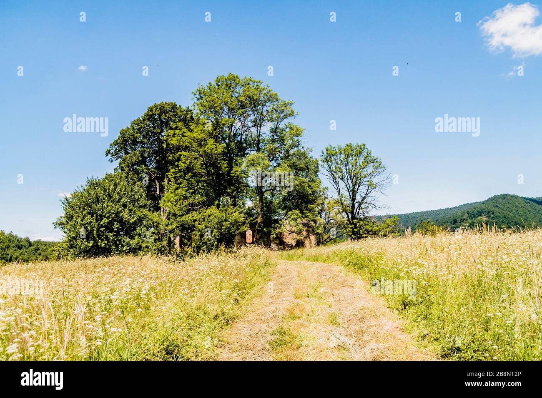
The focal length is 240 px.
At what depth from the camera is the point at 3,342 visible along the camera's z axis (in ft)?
9.98

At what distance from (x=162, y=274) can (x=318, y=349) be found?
556 centimetres

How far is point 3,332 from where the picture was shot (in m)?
2.87

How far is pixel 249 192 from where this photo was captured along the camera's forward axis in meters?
24.9

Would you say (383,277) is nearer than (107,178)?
Yes

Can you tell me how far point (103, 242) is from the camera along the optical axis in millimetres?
20297

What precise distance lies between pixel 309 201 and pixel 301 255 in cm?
897

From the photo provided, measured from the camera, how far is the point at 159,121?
30516 mm

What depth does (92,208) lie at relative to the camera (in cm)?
2039

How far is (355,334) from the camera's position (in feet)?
14.9

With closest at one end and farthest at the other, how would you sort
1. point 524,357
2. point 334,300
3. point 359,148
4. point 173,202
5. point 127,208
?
1. point 524,357
2. point 334,300
3. point 173,202
4. point 127,208
5. point 359,148

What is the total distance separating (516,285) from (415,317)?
176 centimetres

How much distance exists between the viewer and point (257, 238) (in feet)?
84.3

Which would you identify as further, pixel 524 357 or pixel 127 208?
pixel 127 208

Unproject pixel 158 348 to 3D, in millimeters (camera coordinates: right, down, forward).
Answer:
(-1784, 2380, 3855)

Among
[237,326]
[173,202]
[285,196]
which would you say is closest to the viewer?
[237,326]

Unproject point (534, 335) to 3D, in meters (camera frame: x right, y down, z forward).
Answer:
(3.70, 1.92, 3.40)

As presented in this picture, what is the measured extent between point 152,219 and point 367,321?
50.7 ft

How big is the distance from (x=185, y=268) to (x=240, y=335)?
15.8ft

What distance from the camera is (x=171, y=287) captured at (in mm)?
6348

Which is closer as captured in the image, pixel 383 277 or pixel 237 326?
pixel 237 326

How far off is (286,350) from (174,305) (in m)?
2.78

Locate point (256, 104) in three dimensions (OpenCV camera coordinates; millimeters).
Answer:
(-1503, -9632, 24656)
